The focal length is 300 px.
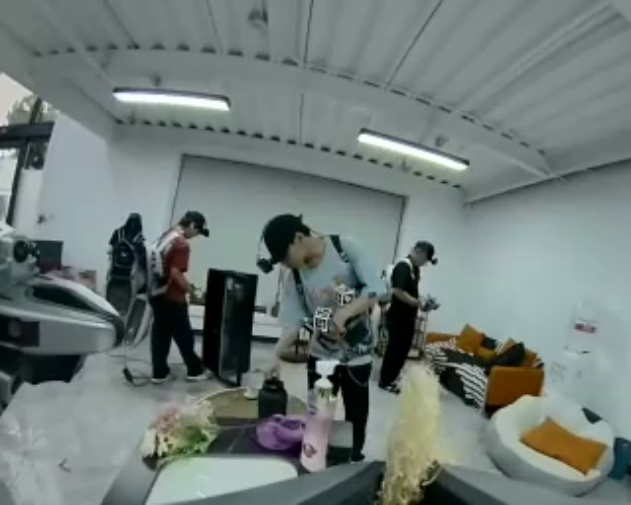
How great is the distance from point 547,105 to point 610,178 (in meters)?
1.024

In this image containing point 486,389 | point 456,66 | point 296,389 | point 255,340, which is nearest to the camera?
point 456,66

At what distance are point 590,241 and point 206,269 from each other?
16.996ft

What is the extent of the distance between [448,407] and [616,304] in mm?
1965

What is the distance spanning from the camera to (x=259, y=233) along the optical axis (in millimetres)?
4935

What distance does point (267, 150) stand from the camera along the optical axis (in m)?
4.805

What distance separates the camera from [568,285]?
2320 millimetres

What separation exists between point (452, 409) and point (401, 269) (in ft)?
5.159

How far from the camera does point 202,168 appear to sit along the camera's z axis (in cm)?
492.6

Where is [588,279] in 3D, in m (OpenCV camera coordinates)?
(2.576, 0.133, 2.085)

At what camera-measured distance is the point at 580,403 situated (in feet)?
5.239

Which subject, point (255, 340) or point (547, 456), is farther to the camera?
point (255, 340)

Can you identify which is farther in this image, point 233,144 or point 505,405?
point 233,144

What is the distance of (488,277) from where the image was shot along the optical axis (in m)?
3.797

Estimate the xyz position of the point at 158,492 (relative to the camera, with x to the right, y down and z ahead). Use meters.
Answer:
(-0.349, 0.442, 0.478)

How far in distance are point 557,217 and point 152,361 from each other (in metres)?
4.488

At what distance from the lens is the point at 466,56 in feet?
6.307

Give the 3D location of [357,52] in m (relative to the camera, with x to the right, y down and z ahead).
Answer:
(0.251, -1.640, 2.313)

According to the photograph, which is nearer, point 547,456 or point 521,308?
point 547,456

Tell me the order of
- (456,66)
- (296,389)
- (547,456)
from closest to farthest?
(547,456) → (456,66) → (296,389)

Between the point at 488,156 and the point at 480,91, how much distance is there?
1.399m

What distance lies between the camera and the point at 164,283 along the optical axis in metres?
2.600

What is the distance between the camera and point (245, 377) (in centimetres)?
309.0
